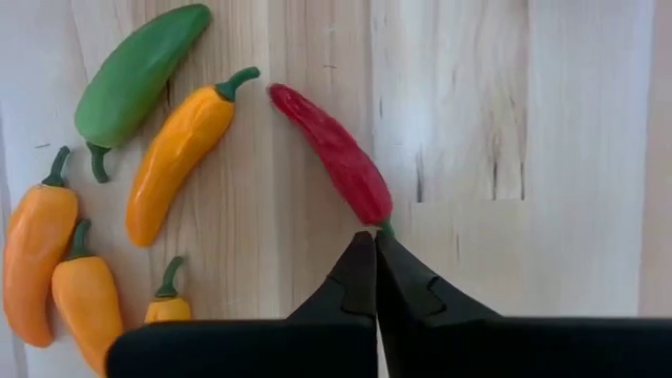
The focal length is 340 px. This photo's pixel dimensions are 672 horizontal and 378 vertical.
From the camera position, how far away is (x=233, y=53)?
0.112 m

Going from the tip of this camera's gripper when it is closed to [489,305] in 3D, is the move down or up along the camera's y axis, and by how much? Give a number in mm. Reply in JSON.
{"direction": "down", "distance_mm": 22}

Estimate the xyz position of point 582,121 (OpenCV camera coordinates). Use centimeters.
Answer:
(8.4, -2.4, 11.8)

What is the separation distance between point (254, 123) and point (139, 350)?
0.286 ft

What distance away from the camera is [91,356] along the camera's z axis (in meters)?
0.106

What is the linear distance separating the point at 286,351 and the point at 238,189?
3.38 inches

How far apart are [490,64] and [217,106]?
91mm

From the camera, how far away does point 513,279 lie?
12.1cm

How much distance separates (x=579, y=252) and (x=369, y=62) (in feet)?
0.328

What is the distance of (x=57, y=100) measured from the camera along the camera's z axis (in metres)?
0.111

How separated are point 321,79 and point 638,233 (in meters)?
0.125

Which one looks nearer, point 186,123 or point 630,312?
point 186,123

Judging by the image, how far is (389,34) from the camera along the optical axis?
0.372ft

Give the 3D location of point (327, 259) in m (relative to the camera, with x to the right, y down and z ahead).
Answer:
(-0.004, 0.024, 0.118)

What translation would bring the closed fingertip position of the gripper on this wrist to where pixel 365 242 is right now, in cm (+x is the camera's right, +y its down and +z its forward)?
(-0.3, -0.4, -1.2)

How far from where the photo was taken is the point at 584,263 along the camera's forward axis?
0.398 ft

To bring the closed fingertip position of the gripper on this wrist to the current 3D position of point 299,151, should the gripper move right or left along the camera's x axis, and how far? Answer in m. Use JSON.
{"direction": "left", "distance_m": 0.024}

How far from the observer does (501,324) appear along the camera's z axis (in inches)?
1.39

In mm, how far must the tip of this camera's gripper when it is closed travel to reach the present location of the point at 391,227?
12

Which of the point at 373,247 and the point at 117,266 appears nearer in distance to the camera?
the point at 373,247

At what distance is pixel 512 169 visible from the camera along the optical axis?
0.118 m

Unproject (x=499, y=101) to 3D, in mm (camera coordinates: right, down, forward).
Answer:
(55, -31, 116)

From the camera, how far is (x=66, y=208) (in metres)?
0.106

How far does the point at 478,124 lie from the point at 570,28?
0.149 feet
